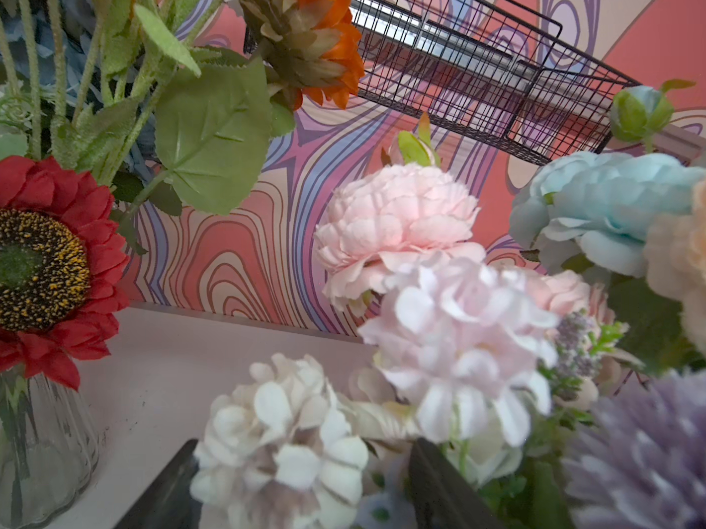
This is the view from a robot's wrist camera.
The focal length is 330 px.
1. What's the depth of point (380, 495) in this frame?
9.3 cm
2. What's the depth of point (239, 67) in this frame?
15.2 cm
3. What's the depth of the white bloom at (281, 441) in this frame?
7.9 cm
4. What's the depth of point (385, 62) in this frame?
45.5 cm
